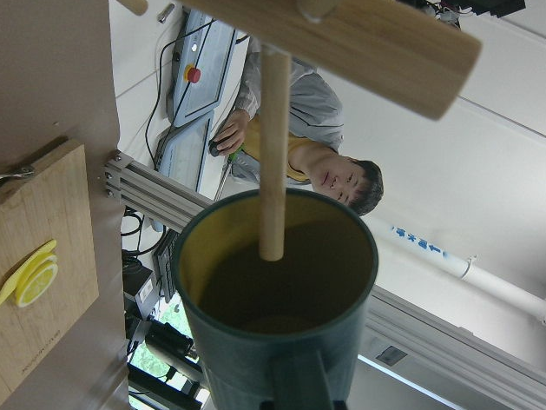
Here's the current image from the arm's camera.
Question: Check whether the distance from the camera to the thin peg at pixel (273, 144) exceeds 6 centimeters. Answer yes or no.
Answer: Yes.

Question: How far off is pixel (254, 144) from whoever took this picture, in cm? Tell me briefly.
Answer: Pixel (254, 144) has a depth from the camera of 152.5 centimeters.

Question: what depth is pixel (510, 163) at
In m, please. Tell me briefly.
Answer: The camera sees pixel (510, 163) at a depth of 2.323 meters.

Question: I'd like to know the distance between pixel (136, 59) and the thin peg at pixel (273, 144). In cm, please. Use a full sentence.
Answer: The segment joining pixel (136, 59) and the thin peg at pixel (273, 144) has a length of 61.4 centimeters.

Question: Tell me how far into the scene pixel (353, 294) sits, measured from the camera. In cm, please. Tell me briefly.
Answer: The distance between the lens and pixel (353, 294) is 17.7 centimeters.

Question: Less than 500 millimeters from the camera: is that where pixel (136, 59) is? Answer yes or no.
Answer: No.

